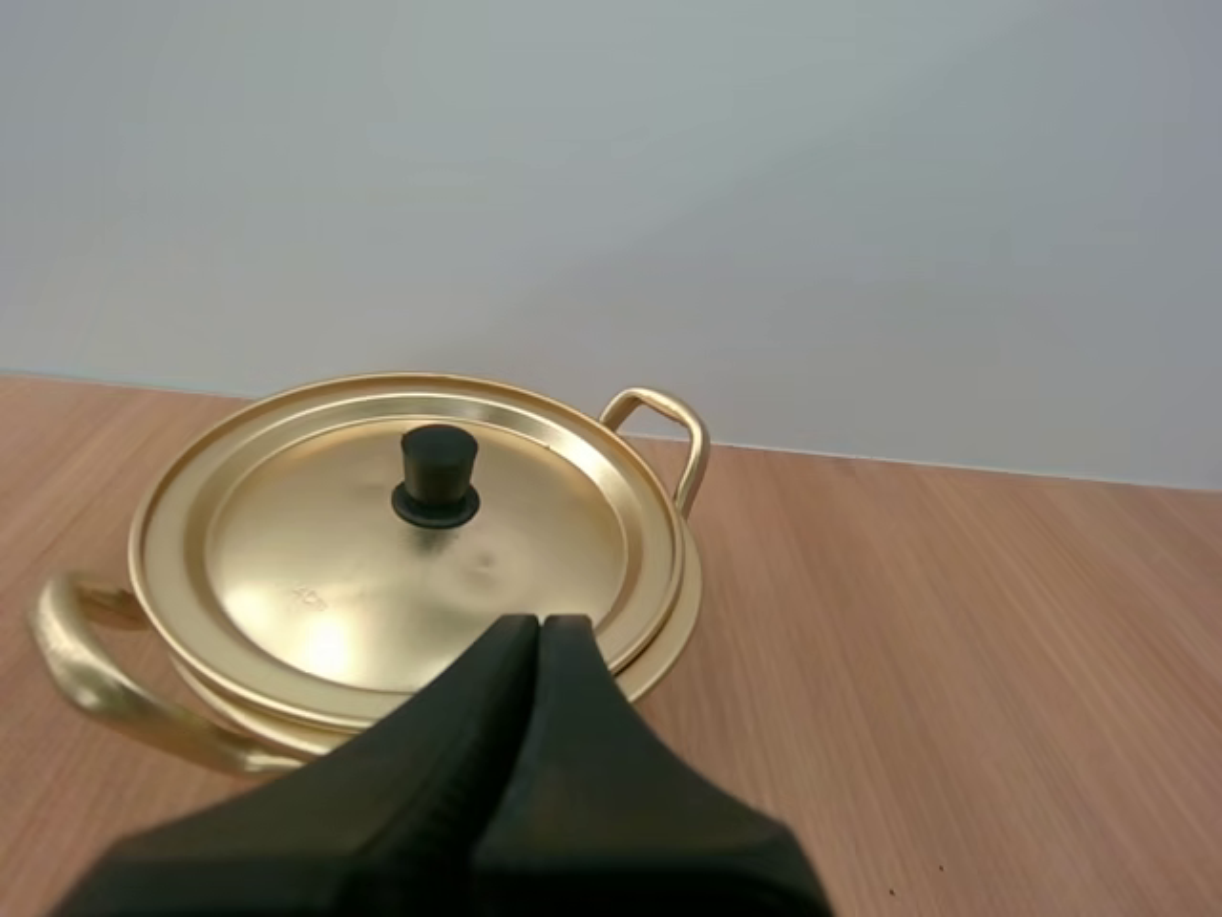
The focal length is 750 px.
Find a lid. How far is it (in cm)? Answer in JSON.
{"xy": [340, 533], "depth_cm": 21.9}
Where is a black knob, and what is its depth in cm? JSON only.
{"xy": [434, 497], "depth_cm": 22.4}
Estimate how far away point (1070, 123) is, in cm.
36.5
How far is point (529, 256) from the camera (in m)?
0.386
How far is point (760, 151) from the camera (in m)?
0.363
